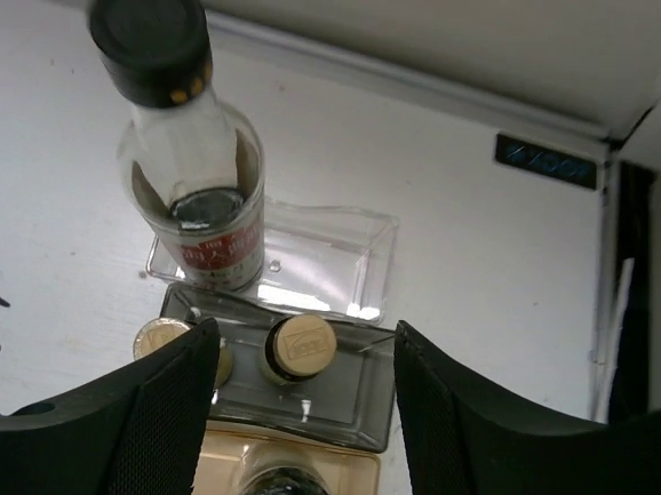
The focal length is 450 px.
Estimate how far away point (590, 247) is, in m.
0.42
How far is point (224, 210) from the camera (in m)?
0.20
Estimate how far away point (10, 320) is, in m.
0.33
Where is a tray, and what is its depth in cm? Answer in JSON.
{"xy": [327, 254], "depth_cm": 37.7}
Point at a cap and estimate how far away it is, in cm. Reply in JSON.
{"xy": [152, 42], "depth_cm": 11.9}
